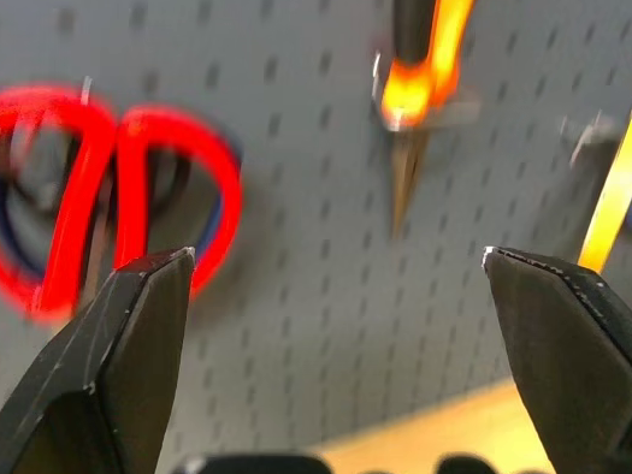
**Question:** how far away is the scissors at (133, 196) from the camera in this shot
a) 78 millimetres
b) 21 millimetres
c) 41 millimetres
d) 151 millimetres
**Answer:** d) 151 millimetres

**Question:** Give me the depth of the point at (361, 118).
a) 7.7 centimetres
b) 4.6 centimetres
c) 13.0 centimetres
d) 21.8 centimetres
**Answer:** d) 21.8 centimetres

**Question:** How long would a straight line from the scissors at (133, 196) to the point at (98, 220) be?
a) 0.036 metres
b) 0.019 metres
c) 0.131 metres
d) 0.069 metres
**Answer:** b) 0.019 metres

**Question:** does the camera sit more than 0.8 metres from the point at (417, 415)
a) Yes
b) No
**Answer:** b) No

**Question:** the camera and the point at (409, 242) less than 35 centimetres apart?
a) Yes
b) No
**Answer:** a) Yes

